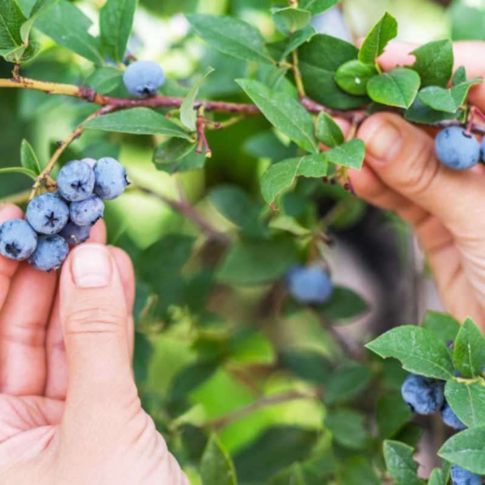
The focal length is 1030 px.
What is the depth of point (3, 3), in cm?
27.5
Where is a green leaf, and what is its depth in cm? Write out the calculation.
Location: (136, 123)
Opposite edges: (84, 123), (186, 131)
Size in pixels = √((186 − 84)² + (131 − 123)²) = 102 px
Real size ≈ 2.8 cm
Distance = focal length × real size / size in pixels = 1030 × 2.8 / 102 = 28.3 cm
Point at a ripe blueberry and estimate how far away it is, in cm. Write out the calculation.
Location: (456, 148)
Opposite edges: (437, 134), (477, 162)
Size in pixels = √((477 − 437)² + (162 − 134)²) = 49 px
Real size ≈ 1.4 cm
Distance = focal length × real size / size in pixels = 1030 × 1.4 / 49 = 29.4 cm
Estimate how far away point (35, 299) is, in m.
0.330
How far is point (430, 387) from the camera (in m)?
0.298
